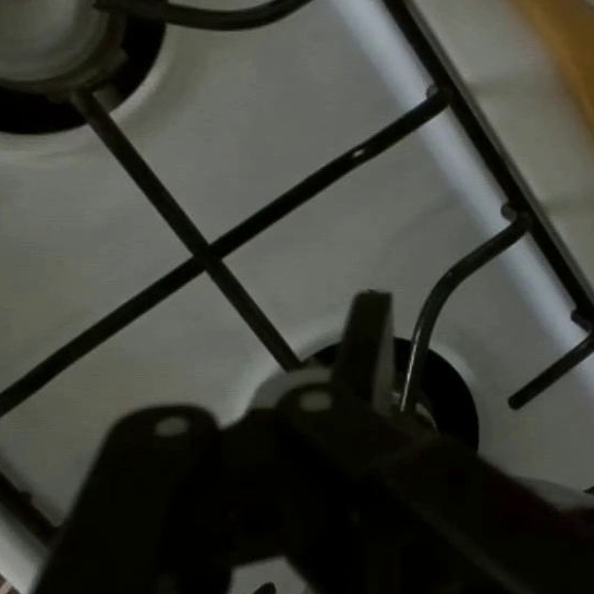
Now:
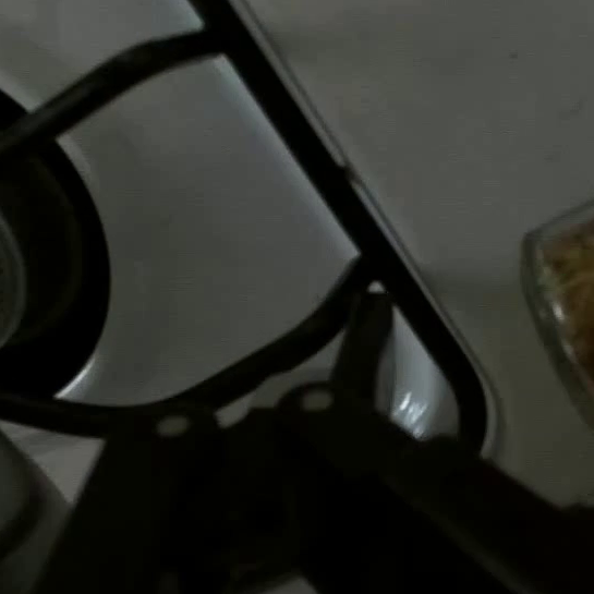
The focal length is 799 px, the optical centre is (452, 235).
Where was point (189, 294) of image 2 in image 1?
[524, 444]
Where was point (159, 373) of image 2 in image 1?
hidden
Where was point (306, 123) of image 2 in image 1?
out of view
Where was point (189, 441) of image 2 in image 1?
on the gripper
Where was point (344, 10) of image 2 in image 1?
out of view
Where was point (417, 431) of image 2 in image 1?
out of view
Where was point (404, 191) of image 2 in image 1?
out of view
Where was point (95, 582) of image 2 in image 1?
on the gripper
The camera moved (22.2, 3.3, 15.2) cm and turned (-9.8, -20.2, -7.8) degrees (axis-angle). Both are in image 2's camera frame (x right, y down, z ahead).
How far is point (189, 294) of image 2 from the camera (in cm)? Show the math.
Match in image 1: (524, 444)
Lens distortion: small
With the camera's turn undone = (524, 444) rotated by (9.8, 20.2, 7.8) degrees = (800, 343)
Parallax in x = 800 - 189 = 611 px
Pixels from centre = 800 - 452 = 348 px
Depth = (focal length × move right - pixels from centre × move ahead) / parallax = (799 × 22.2 - 348 × 15.2) / 611 = (17737.8 - 5289.6) / 611 = 12448.2 / 611 = 20.4 cm
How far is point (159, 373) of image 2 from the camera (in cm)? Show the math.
Match in image 1: hidden, so can't triangulate
Depth by eye ≈ 21.1 cm
